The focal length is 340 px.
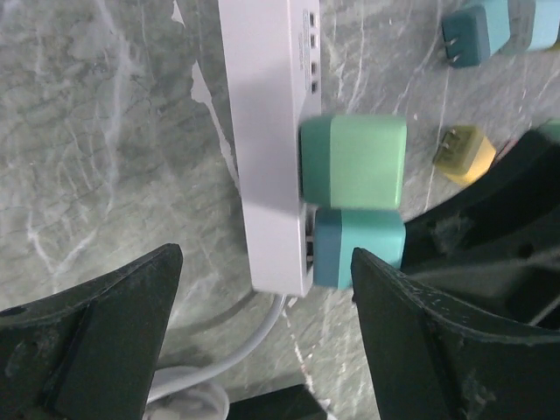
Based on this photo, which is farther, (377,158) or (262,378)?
(262,378)

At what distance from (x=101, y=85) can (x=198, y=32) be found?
5.6cm

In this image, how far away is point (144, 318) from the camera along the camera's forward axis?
0.377 ft

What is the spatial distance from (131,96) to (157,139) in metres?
0.024

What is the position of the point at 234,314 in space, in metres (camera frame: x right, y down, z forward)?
(-0.031, 0.071, 0.237)

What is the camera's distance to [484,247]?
0.160 m

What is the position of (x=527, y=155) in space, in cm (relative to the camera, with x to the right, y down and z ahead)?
(12.6, -2.9, 17.3)

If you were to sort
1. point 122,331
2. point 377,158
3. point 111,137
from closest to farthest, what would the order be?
point 122,331, point 377,158, point 111,137

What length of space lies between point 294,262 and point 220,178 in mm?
69

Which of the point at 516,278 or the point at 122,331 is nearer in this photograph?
the point at 122,331

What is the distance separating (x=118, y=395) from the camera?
0.098 m

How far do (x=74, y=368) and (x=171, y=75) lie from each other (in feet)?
0.483

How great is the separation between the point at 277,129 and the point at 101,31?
0.096 metres

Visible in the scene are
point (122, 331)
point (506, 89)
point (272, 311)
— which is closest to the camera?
point (122, 331)

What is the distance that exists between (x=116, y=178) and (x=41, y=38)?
0.068 m

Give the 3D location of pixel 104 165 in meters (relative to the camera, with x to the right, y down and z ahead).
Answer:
(-0.089, -0.024, 0.173)

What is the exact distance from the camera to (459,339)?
0.067 metres

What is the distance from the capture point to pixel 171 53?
0.575 feet

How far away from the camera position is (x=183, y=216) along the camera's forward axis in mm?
201

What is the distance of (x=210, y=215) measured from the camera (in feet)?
0.687

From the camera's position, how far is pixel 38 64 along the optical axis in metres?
0.150

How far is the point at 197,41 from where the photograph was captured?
0.180 metres

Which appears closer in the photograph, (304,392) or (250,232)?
(250,232)
